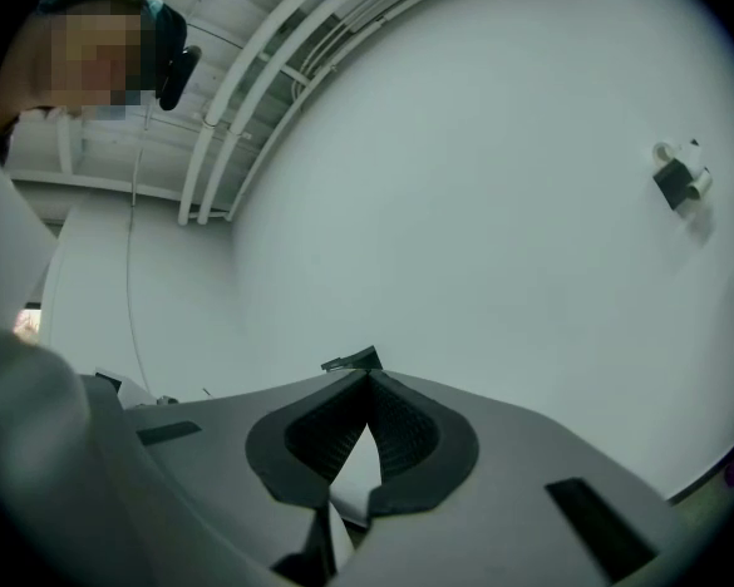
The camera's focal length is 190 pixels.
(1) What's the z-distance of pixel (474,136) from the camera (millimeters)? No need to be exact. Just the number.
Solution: 404
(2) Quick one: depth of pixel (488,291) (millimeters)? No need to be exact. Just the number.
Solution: 437
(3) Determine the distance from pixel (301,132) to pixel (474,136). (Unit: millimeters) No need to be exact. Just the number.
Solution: 1019
